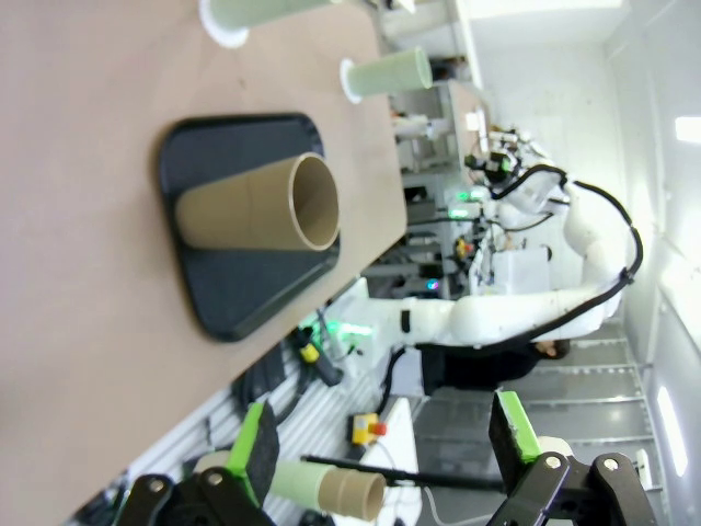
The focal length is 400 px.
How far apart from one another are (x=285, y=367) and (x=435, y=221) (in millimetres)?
1535

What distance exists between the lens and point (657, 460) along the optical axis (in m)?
2.366

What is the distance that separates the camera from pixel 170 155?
383 millimetres

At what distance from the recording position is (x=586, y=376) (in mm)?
3913

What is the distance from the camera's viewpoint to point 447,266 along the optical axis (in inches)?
93.82

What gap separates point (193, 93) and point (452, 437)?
401.2 cm

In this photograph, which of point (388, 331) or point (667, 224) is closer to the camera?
point (388, 331)

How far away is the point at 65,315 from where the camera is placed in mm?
278

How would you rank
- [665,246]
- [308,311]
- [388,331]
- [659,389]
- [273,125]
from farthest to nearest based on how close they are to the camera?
[665,246]
[659,389]
[388,331]
[308,311]
[273,125]

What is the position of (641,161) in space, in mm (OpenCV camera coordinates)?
(3500, -1287, 3777)

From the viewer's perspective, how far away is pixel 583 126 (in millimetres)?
4348

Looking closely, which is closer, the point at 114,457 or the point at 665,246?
the point at 114,457

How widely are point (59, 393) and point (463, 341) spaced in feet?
2.501

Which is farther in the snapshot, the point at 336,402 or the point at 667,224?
the point at 667,224

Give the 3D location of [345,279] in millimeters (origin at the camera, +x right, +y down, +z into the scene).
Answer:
(-8, 20, 731)

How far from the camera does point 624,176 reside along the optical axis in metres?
4.349

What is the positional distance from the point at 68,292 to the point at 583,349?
532.6 cm

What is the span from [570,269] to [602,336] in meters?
1.062

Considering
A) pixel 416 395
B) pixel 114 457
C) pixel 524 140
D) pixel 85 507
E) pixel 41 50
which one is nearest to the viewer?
pixel 41 50

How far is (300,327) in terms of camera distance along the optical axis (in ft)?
2.734

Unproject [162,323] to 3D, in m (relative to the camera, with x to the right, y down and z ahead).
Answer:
(-0.192, 0.056, 0.376)

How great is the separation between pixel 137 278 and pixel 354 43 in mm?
712

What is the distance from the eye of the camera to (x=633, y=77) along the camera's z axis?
3478 millimetres
